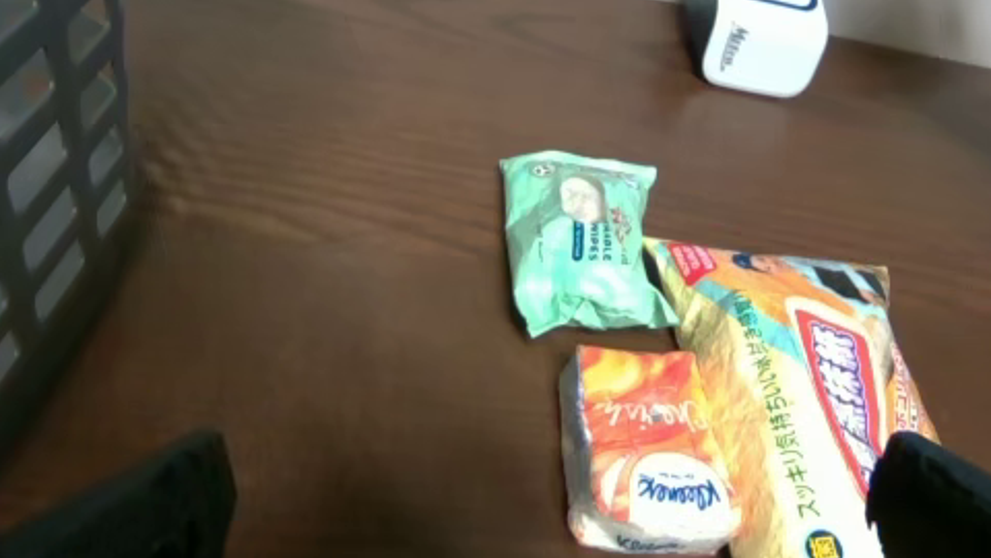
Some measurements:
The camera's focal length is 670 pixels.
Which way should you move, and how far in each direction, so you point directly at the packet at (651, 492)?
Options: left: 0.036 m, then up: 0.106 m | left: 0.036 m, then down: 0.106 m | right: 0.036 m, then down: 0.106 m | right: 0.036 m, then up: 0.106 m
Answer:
right: 0.036 m, then down: 0.106 m
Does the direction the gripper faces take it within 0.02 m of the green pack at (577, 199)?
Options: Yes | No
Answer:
No
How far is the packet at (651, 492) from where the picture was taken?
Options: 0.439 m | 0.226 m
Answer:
0.226 m
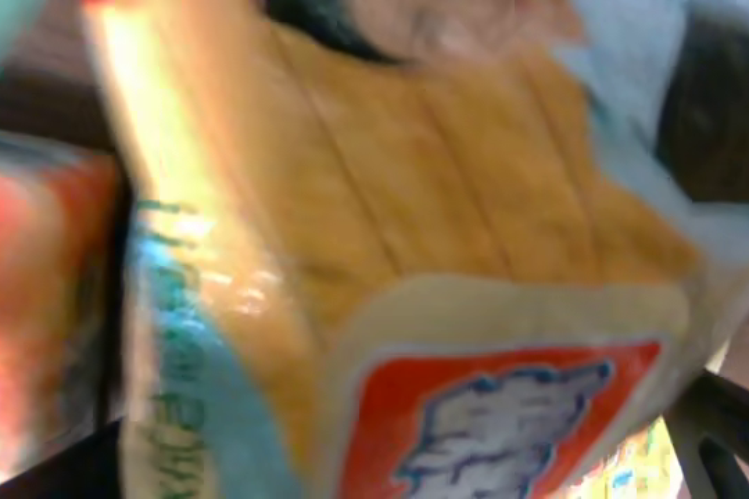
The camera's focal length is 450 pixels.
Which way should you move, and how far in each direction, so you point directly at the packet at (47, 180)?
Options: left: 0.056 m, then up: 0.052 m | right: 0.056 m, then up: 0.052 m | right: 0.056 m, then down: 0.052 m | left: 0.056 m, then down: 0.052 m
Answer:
left: 0.056 m, then up: 0.052 m
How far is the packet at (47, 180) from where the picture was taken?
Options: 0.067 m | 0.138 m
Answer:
0.067 m
